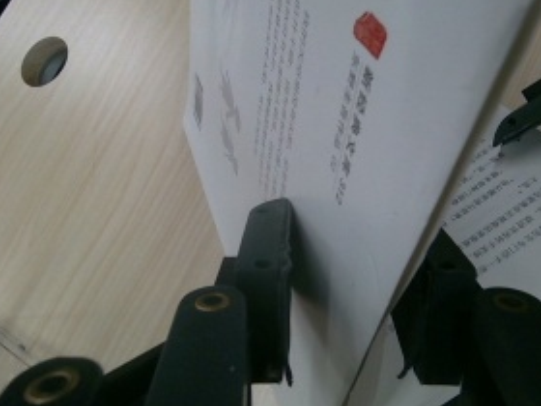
Q1. How far is the point at (78, 277) to the point at (62, 333)? I need it in cm. Answer in JSON.
A1. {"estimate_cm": 3.9}

Q2. From the camera's point of view, which is nearer: the point at (70, 60) or the point at (62, 333)? Answer in JSON.
A2. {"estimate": "point at (62, 333)"}

Q3. What's the camera depth reading for the point at (109, 205)? I need it in cm. Answer in JSON.
A3. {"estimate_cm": 31.6}

Q4. What's the distance from my viewpoint to the point at (58, 72)? I need it in cm. Answer in JSON.
A4. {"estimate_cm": 38.1}

Q5. Which has the lower depth value, the point at (78, 277) or the point at (55, 124)? Answer in JSON.
A5. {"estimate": "point at (78, 277)"}

Q6. How far off is the point at (472, 182) from whoever took this picture? I need it in cm. Answer in JSON.
A6. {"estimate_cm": 17.3}

Q7. Work out how far the point at (70, 60) is from the point at (58, 72). I need it in cm. Answer in JSON.
A7. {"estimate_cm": 1.8}

Q8. Based on this photo, what's the distance between the point at (109, 205) and the point at (55, 124)? I need it in cm. Answer in JSON.
A8. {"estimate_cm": 9.9}

